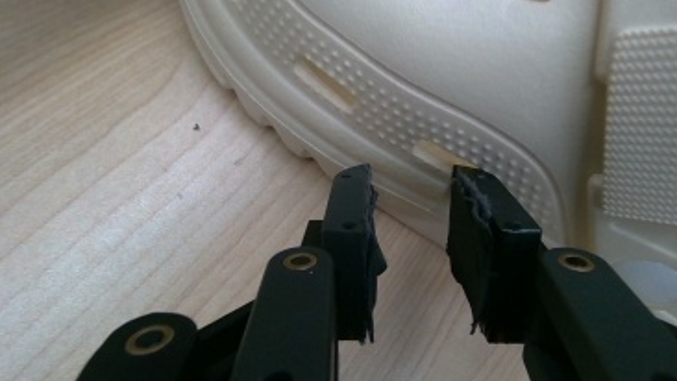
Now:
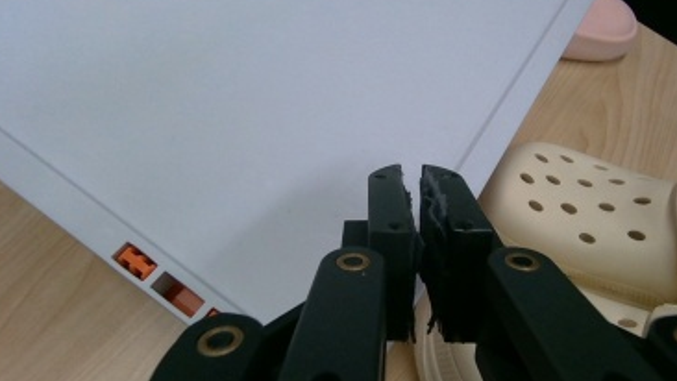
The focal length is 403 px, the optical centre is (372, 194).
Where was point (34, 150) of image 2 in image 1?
out of view
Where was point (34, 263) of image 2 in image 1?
out of view
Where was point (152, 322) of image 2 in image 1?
out of view
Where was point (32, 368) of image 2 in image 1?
out of view
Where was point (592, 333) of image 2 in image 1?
on the gripper
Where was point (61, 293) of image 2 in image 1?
out of view
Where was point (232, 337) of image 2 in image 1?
on the gripper
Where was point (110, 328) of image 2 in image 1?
out of view
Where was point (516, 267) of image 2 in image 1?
on the gripper
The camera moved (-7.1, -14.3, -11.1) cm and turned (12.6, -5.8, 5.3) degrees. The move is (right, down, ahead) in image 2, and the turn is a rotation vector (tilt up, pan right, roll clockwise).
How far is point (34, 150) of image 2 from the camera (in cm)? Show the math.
Same point in image 1: out of view, so can't triangulate
Estimated depth ~ 14.8 cm
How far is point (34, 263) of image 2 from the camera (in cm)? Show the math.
Same point in image 1: out of view, so can't triangulate
Estimated depth ~ 24.8 cm
